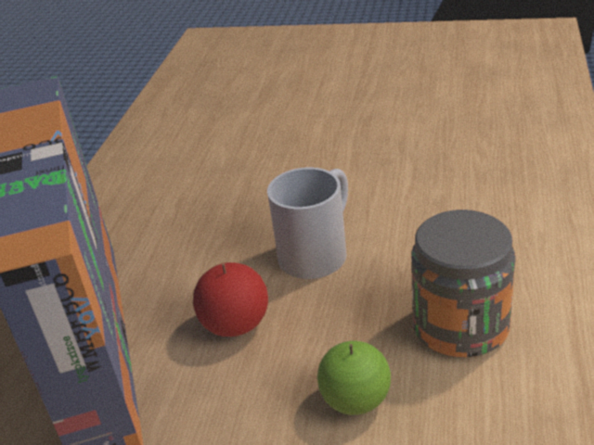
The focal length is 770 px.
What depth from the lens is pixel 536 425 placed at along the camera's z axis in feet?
2.000

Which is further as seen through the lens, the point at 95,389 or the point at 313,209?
the point at 313,209

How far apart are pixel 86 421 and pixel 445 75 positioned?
0.733 meters

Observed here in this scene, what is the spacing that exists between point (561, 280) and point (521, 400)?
0.157 meters

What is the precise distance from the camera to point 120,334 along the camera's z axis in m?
0.680

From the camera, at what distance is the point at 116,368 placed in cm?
58.2

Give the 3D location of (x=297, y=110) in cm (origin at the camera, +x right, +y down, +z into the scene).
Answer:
(0.1, -15.4, 106.7)

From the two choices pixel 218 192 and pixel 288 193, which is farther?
pixel 218 192

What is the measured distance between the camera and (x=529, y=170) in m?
0.893

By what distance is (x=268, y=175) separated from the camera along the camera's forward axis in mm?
943

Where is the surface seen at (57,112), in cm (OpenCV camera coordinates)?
(-20.6, -9.5, 66.4)

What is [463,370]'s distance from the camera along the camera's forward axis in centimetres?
66.2

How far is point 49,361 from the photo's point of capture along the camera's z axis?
21.37 inches

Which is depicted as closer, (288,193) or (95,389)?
(95,389)

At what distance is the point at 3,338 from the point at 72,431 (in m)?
0.212

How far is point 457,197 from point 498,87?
0.269 m

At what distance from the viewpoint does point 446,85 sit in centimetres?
107.9

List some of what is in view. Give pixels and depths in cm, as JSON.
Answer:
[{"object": "mug", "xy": [310, 227], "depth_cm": 74.1}, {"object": "jar", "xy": [462, 283], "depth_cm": 62.1}]
